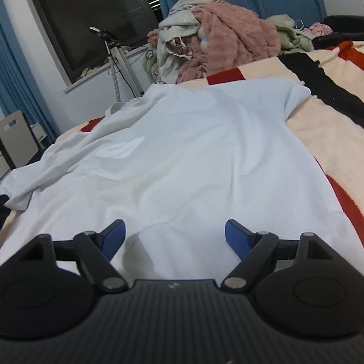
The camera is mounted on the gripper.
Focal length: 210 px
(1) What's the additional depth of the pale blue T-shirt at [185, 157] compared with point [95, 257] (cm)? Number only.
Solution: 18.3
(2) quick check: point [194, 43] or point [256, 68] closer to cam?
Solution: point [256, 68]
(3) Could you estimate how far point [149, 107] is from the camera (cm)? Number only.
Solution: 41.6
(4) Say how far point [256, 68] is from the pale blue T-shirt at [185, 157]. Measure in cm. Number only.
Solution: 36.8
